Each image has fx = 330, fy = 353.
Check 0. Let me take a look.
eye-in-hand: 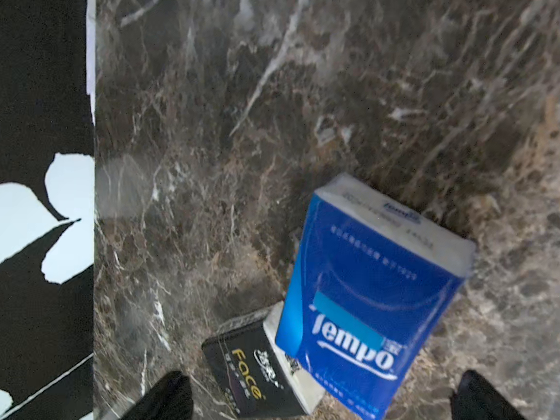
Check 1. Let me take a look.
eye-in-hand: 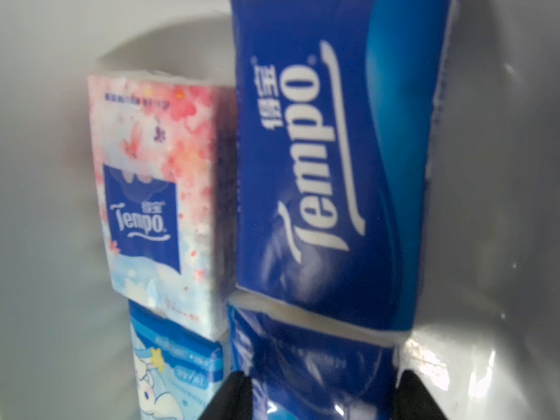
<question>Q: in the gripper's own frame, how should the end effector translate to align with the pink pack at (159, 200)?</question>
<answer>The sideways and vertical offset from the gripper's axis to the pink pack at (159, 200) is 4.7 cm to the left and 4.5 cm up.</answer>
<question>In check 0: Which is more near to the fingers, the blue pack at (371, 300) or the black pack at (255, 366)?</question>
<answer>In the comparison of the blue pack at (371, 300) and the black pack at (255, 366), the gripper's nearest is the blue pack.</answer>
